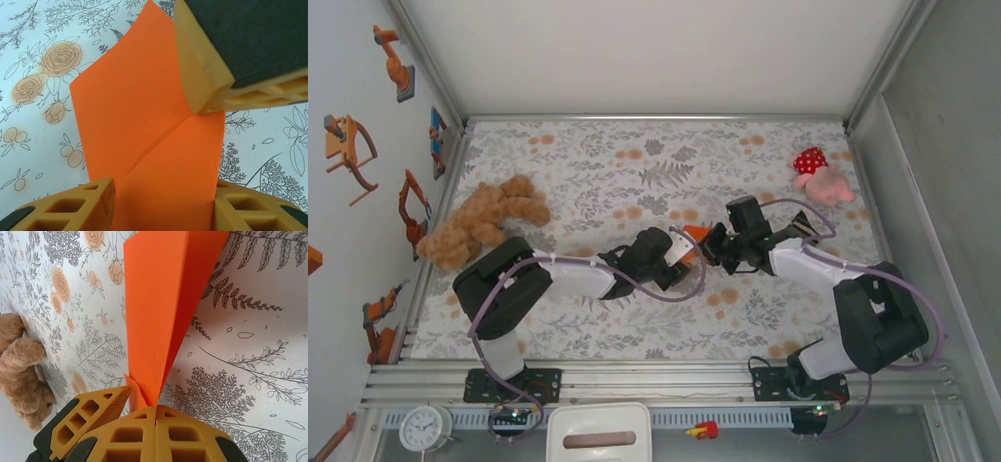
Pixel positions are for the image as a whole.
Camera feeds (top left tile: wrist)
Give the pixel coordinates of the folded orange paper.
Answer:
[145, 121]

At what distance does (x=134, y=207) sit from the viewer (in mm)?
88

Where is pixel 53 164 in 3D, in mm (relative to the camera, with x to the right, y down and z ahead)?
(-73, 36, 139)

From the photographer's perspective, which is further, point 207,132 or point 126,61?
point 126,61

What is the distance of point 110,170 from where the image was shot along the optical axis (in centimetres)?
11.6

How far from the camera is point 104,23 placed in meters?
0.191

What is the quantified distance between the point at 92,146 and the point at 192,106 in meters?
0.081

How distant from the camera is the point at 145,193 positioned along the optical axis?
0.281 ft

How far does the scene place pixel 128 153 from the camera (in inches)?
4.45

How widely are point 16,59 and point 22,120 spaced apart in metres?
0.069

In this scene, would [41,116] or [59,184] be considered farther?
[41,116]

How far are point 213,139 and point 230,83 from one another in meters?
0.035

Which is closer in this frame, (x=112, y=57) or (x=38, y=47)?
(x=112, y=57)

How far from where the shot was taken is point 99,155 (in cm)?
12.5

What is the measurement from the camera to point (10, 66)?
0.180 meters

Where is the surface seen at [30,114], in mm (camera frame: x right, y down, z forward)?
(-102, -1, 158)

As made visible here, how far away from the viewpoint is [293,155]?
0.127 metres

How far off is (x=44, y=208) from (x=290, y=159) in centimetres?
14.4
